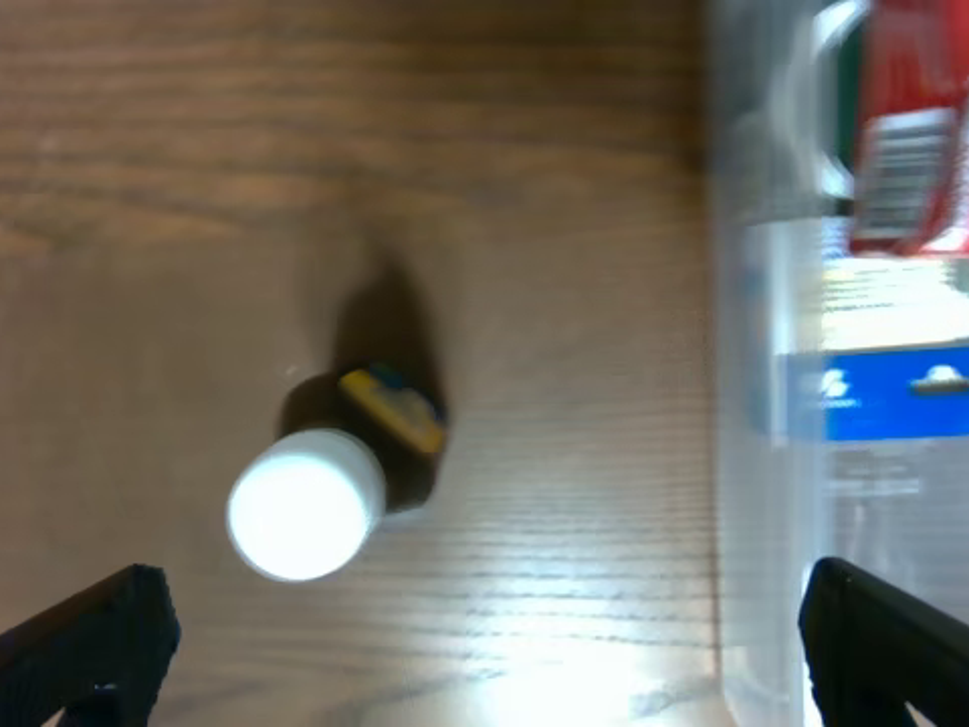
the white cap distance from fingertips	5.7cm.
